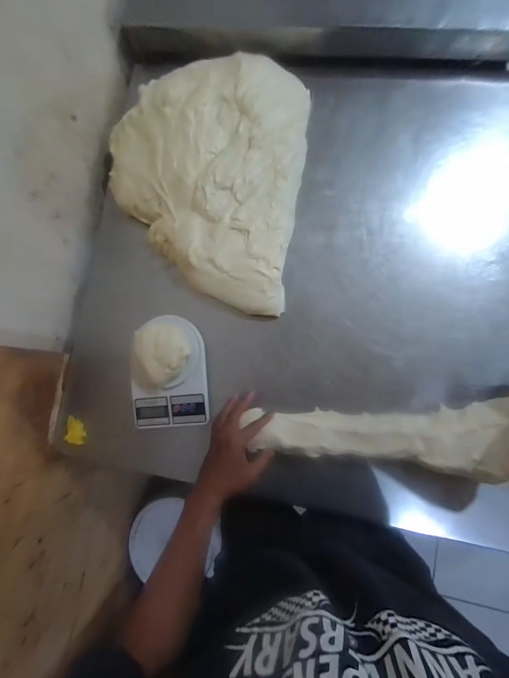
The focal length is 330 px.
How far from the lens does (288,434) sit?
1.896 feet

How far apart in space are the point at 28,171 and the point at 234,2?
0.537m

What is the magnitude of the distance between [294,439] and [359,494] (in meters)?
0.187

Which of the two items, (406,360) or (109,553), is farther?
(109,553)

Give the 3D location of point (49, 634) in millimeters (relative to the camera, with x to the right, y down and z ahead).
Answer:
(-499, 719, 813)

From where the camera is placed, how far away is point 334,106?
0.701 meters

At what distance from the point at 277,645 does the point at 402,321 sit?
0.531m

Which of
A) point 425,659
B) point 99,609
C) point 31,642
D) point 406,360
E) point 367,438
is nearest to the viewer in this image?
point 425,659

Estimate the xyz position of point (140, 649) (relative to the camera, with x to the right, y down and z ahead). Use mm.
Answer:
(-134, 368, 395)

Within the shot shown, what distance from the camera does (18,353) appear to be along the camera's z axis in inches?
23.04

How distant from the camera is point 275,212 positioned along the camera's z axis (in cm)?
62.9

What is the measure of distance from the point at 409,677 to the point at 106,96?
102.7 cm

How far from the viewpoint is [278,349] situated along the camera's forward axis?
0.657 m

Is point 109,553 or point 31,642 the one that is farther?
point 109,553

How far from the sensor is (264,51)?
691mm

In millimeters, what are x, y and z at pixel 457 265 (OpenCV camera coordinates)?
(388, -141, 638)

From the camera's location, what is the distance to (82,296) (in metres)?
0.755

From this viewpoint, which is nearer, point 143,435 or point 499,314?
point 499,314

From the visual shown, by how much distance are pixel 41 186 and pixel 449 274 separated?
2.644 feet

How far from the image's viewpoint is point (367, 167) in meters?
0.673

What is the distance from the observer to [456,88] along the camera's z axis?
2.132 feet

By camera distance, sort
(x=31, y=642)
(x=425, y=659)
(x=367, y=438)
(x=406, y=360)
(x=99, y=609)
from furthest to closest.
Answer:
(x=99, y=609) > (x=31, y=642) > (x=406, y=360) > (x=367, y=438) > (x=425, y=659)

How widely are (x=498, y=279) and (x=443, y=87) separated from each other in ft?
1.289
